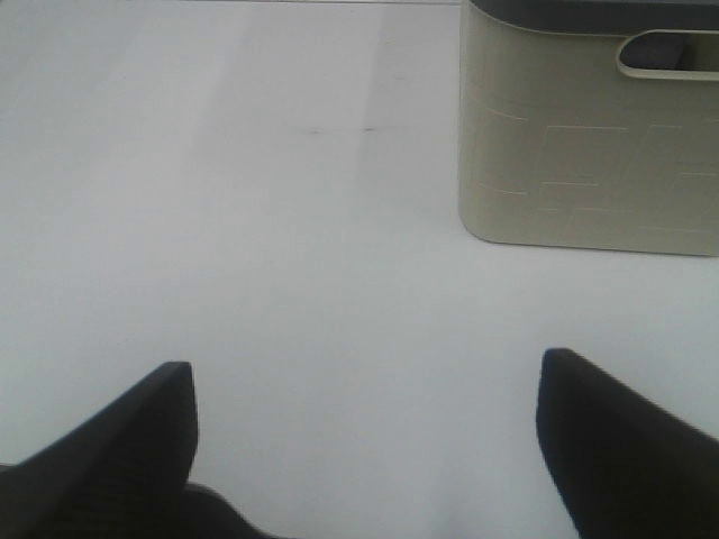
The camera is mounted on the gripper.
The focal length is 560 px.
[INFO] point <238, 62> depth: 61 cm
[INFO] foreground pick, point <538, 154> vs point <352, 154>: point <538, 154>
[INFO] distance from point <20, 247> to point <352, 154>: 29 cm
[INFO] closest between point <455, 438> and point <236, 23>: point <455, 438>
